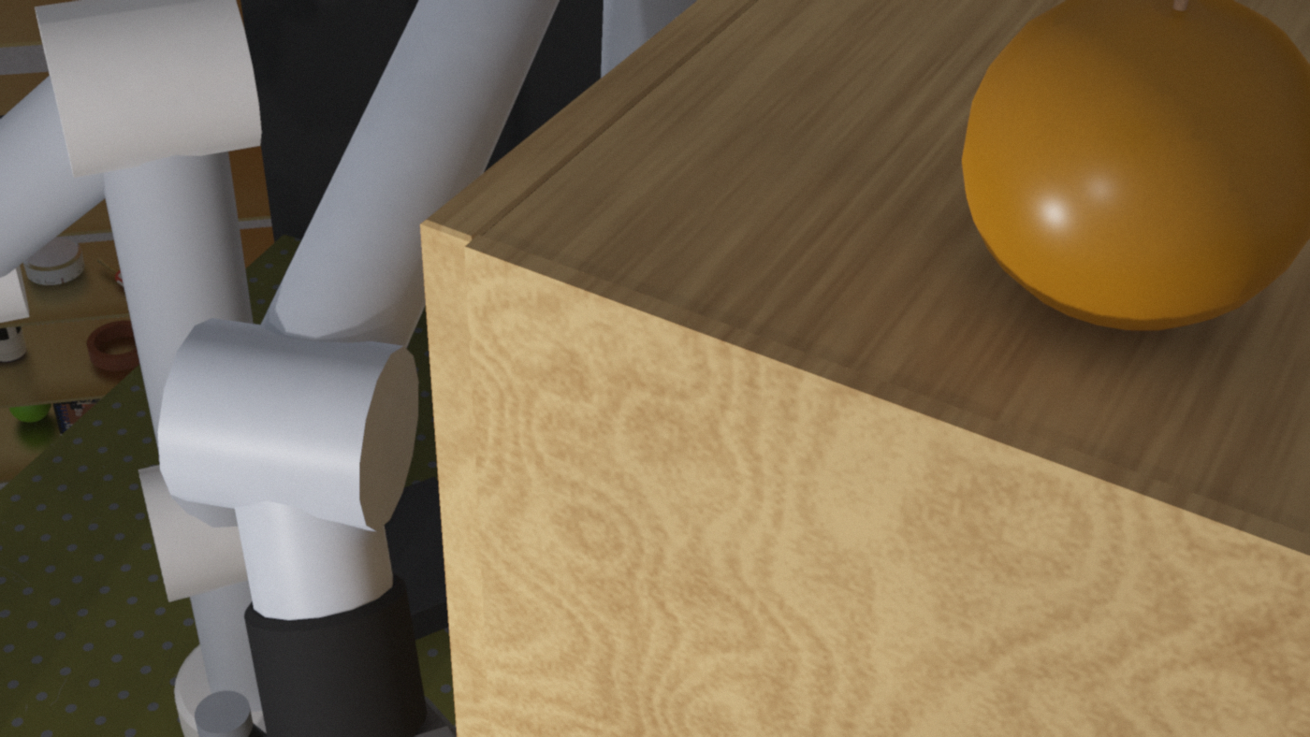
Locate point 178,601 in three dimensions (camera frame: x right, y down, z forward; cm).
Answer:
(-33.6, 16.4, 117.3)

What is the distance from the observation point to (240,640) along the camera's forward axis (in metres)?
1.01

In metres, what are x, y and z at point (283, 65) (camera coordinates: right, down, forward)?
(-0.314, -0.256, 1.409)

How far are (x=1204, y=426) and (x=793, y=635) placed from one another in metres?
0.10

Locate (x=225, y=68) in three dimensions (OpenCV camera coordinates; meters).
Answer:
(-0.195, -0.136, 0.754)

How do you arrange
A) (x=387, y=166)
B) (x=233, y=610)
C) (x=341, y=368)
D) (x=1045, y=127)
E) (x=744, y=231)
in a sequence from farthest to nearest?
1. (x=233, y=610)
2. (x=387, y=166)
3. (x=341, y=368)
4. (x=744, y=231)
5. (x=1045, y=127)

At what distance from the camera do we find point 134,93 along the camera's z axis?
74.3 centimetres

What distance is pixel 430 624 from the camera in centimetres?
115.0

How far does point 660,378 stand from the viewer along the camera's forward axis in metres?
0.35

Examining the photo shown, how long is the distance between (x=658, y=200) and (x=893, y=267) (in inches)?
2.21

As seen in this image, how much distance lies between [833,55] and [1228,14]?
134 millimetres

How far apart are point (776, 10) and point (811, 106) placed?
51 mm

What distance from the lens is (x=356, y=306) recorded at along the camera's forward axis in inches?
25.28

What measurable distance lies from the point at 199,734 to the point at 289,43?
2.211ft

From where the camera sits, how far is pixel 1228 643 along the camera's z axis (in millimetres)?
314

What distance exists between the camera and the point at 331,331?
63.5 centimetres

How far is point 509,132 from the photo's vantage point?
1350 millimetres

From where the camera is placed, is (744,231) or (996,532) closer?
(996,532)

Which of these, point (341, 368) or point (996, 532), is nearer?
point (996, 532)

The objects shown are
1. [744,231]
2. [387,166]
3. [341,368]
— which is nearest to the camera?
[744,231]

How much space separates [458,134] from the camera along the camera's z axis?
0.68m

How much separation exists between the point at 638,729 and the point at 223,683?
0.68 m

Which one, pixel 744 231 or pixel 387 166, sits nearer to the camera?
pixel 744 231
